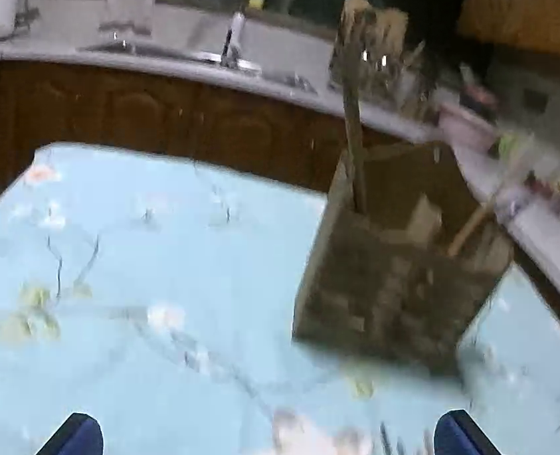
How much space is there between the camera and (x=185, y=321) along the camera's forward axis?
0.31 m

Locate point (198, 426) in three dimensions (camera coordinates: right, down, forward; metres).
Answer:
(-0.051, 0.122, 0.229)

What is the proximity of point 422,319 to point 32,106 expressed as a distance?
1357 millimetres

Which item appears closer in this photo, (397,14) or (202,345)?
(202,345)

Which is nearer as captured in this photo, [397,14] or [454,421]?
[454,421]

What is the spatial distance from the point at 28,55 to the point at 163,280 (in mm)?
1206

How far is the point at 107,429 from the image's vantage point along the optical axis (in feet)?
0.67

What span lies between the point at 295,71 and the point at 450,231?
1.51 metres

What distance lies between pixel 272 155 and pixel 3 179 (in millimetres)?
979

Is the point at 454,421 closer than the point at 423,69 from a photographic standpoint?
Yes

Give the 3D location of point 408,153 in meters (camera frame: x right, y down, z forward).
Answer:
(0.104, -0.063, 0.321)

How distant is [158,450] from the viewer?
204mm

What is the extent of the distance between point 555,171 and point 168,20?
5.404ft

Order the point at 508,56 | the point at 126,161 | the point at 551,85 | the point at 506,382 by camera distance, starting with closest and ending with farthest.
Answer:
1. the point at 506,382
2. the point at 126,161
3. the point at 551,85
4. the point at 508,56

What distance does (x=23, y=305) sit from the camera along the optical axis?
0.27 metres

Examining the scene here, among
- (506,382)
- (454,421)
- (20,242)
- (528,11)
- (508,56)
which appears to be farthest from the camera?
(508,56)

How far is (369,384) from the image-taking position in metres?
0.30

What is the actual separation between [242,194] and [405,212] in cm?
26.7

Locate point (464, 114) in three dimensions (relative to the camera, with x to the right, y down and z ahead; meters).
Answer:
(0.752, -0.489, 1.531)

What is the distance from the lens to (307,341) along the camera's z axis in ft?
1.08

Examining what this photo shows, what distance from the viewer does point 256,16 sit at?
1.58m

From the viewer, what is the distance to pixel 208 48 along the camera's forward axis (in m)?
1.64

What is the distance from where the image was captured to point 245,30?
160.0 cm
